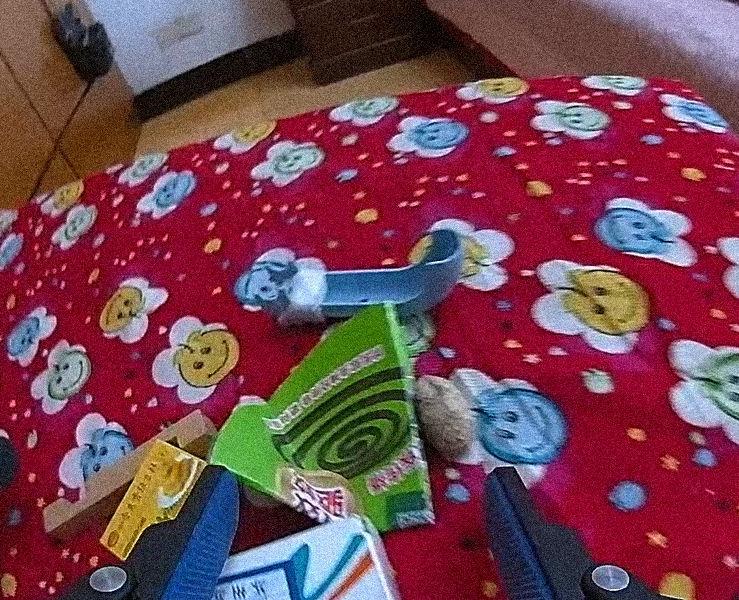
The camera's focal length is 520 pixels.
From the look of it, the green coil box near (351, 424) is 5.7 in from the camera.
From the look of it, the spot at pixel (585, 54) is 30.1 in from the camera.
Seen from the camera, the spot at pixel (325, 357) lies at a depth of 6.3 in.
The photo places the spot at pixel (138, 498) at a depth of 5.4 in.
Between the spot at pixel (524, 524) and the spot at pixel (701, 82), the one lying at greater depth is the spot at pixel (701, 82).
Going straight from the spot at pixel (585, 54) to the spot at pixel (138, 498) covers 35.6 in.
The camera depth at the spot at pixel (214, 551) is 3.8 in.
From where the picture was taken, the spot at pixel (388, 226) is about 8.3 in away.
